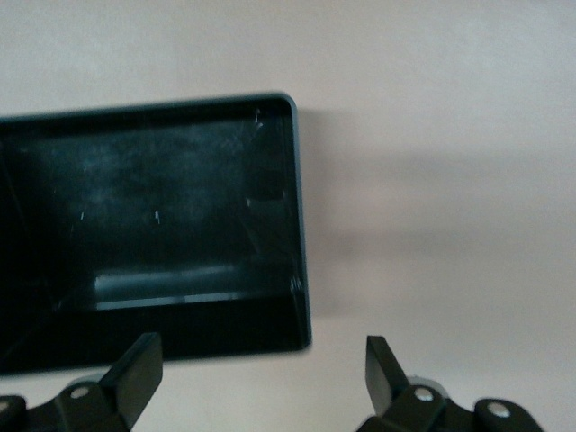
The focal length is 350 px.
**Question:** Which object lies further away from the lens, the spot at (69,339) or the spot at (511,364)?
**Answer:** The spot at (511,364)

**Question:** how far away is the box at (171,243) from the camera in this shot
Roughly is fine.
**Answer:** Roughly 0.40 meters

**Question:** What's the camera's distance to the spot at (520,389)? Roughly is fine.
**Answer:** Roughly 0.50 meters

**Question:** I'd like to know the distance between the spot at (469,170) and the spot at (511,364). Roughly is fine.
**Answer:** Roughly 0.30 meters

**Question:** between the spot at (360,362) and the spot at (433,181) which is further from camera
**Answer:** The spot at (360,362)

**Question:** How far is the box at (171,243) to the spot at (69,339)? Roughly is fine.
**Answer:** Roughly 0.14 meters

